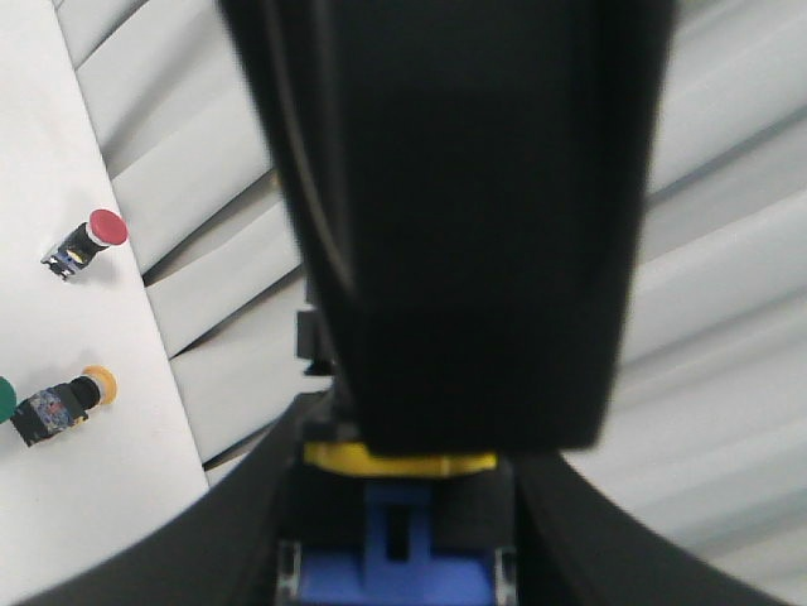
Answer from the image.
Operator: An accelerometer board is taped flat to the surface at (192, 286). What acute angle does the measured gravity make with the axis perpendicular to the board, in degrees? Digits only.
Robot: 80
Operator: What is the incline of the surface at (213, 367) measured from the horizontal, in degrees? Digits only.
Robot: 85
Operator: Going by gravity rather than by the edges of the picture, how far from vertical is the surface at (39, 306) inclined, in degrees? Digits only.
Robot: 90
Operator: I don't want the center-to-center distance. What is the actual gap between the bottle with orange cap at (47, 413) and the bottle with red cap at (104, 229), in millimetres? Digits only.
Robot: 102
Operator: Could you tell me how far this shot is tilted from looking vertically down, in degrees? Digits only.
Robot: 70
